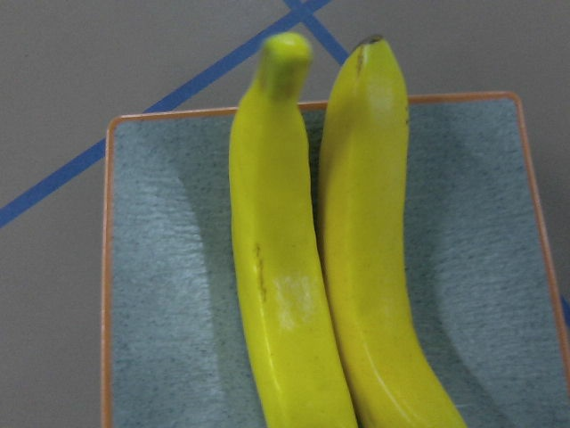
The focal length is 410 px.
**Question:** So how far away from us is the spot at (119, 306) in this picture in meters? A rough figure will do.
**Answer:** Close to 0.18 m.

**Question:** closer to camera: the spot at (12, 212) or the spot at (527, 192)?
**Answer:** the spot at (527, 192)

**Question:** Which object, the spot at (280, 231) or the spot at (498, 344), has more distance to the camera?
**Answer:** It would be the spot at (498, 344).

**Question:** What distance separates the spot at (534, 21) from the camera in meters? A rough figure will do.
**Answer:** The spot at (534, 21) sits about 0.31 m away.

